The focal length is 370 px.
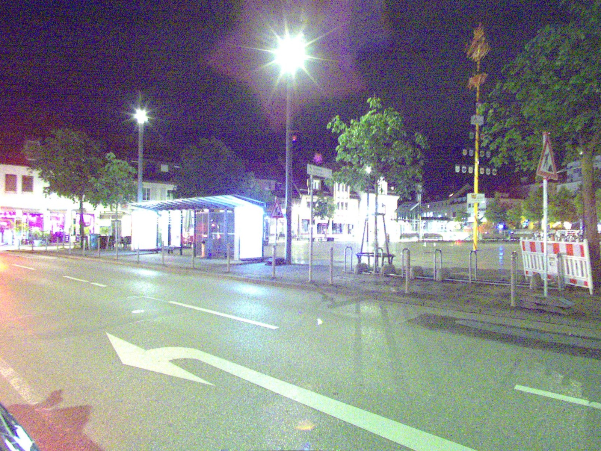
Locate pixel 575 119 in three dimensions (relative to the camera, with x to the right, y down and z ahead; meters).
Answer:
(5.69, -2.13, 7.86)

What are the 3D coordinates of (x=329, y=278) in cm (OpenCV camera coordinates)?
(81, 144, 1061)

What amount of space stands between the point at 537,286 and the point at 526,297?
1205 millimetres

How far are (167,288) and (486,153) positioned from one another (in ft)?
70.4

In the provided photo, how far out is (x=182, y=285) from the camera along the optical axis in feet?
31.7

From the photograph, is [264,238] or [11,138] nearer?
[264,238]

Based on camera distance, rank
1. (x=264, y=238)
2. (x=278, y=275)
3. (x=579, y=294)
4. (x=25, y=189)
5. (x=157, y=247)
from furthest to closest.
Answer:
(x=25, y=189), (x=157, y=247), (x=264, y=238), (x=278, y=275), (x=579, y=294)

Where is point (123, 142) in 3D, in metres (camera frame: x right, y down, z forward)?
(-20.03, -9.07, 41.89)

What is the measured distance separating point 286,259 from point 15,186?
2982 cm

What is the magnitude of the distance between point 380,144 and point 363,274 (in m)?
3.91

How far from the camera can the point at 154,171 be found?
4084 cm

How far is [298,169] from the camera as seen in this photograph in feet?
186

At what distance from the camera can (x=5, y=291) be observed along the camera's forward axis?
873 centimetres

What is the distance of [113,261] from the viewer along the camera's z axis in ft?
53.4

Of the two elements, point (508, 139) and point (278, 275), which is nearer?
point (508, 139)

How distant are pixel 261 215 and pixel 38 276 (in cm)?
778

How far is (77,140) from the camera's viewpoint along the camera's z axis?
25.6 m

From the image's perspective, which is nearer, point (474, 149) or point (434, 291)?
point (434, 291)

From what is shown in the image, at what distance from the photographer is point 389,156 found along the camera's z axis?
12.5 m

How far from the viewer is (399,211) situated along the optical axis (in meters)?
47.6

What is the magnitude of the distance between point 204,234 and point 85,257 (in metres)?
6.46

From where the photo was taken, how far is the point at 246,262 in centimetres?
1512

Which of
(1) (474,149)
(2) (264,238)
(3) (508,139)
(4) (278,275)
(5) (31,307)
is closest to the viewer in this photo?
(5) (31,307)
